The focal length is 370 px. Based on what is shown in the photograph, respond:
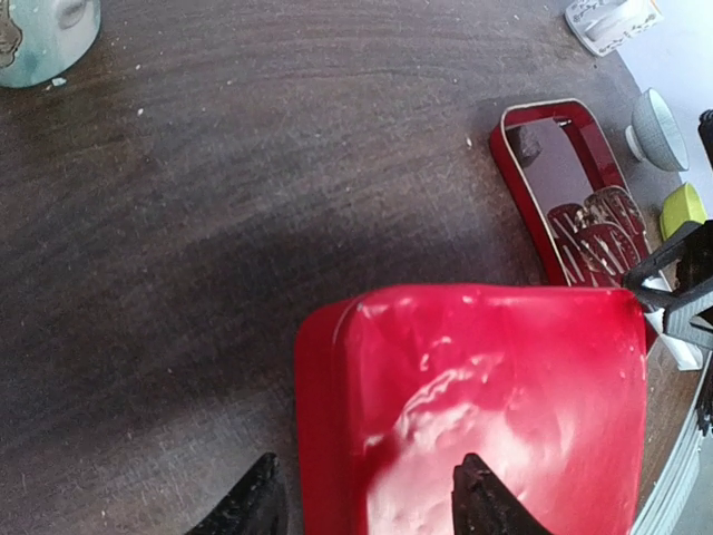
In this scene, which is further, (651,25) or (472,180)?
(651,25)

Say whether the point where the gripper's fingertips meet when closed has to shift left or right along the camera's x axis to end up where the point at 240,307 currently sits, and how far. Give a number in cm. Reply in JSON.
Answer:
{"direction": "left", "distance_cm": 5.6}

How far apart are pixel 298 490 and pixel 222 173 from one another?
152 millimetres

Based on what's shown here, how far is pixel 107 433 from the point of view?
0.399 feet

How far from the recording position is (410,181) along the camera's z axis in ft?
0.681

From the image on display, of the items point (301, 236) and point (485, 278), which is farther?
point (485, 278)

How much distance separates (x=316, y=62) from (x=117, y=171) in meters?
0.128

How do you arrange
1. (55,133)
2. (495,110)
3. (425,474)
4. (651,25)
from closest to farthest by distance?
(425,474), (55,133), (495,110), (651,25)

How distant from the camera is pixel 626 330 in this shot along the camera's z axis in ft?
0.542

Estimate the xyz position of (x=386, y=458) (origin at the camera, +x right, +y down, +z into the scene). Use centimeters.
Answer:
(0.6, 5.3, 10.1)

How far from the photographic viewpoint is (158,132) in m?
0.152

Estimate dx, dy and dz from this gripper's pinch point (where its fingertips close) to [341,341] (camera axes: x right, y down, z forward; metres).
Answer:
(-0.008, -0.034, 0.017)

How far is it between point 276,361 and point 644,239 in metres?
0.296

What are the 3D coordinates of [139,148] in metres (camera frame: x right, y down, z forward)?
(-0.106, -0.061, 0.147)

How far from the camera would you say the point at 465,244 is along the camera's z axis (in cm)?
21.6

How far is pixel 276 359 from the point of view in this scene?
0.160m

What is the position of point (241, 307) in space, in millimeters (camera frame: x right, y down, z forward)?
(-54, 12, 157)

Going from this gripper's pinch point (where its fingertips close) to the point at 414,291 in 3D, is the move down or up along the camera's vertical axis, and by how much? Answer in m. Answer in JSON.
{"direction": "up", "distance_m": 0.049}

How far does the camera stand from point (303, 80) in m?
0.190

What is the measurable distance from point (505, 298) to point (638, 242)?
0.212 metres

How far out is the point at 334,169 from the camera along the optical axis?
0.188 m

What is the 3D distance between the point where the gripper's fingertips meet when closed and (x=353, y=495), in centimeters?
1.2

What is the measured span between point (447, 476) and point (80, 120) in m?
0.218

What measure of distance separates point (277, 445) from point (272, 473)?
7.6 centimetres

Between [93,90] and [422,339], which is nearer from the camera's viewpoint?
[422,339]

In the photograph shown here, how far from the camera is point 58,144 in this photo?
0.129 m

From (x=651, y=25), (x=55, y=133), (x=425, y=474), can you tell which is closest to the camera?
(x=425, y=474)
